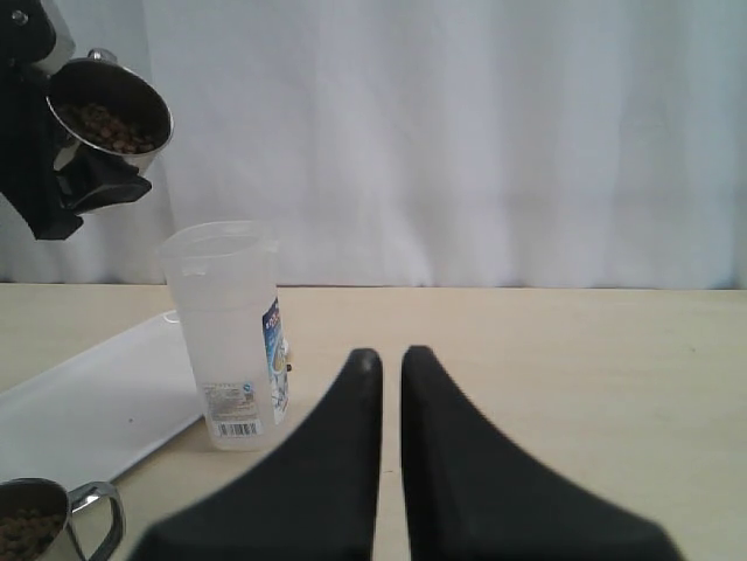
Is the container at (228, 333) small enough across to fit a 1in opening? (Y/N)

N

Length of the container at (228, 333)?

Approximately 17.6cm.

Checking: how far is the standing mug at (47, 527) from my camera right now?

Somewhere near 32.2cm.

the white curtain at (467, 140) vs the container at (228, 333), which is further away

The white curtain, I'd say.

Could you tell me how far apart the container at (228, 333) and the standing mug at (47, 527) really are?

Roughly 14.9cm in a straight line.

